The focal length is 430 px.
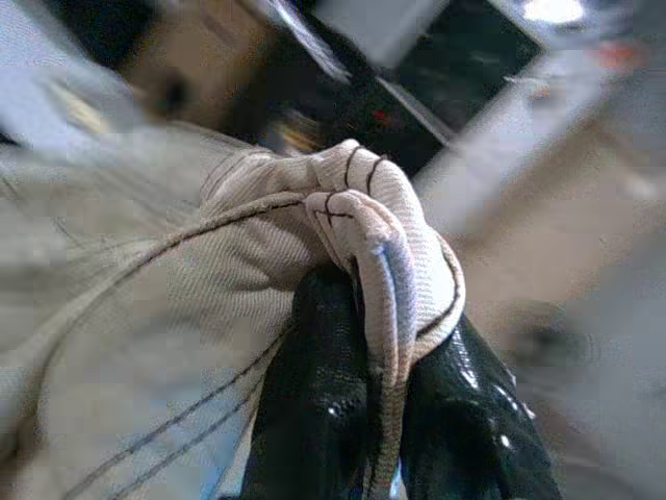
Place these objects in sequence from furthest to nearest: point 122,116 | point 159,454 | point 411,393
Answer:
1. point 122,116
2. point 159,454
3. point 411,393

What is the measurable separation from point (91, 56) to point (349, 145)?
1.037 metres

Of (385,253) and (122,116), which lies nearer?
(385,253)

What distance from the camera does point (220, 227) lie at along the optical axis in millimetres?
95

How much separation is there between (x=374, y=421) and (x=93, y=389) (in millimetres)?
69

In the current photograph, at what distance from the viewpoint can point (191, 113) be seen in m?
0.848

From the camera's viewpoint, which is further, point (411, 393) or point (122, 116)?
point (122, 116)

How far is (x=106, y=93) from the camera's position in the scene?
2.743 ft

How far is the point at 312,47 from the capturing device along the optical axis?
2.924 ft

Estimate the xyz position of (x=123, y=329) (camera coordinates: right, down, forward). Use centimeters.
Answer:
(-4.9, 1.8, 9.6)

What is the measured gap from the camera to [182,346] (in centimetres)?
9.2

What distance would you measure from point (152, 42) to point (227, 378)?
95.9 cm

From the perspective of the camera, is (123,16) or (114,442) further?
(123,16)

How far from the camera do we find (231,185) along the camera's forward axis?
0.101 meters

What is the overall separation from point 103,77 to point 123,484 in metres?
0.996

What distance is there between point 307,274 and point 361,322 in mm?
16

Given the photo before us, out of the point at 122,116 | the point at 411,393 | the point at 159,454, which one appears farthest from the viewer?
the point at 122,116

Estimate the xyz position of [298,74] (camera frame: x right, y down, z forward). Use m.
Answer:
(-0.088, -0.398, 0.944)

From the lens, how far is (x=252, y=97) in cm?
91.3

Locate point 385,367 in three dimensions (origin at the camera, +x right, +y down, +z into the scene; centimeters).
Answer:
(0.7, 1.7, 6.3)

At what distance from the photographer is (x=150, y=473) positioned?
8.5 cm

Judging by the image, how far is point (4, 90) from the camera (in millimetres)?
637

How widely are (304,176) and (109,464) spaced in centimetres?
7.3
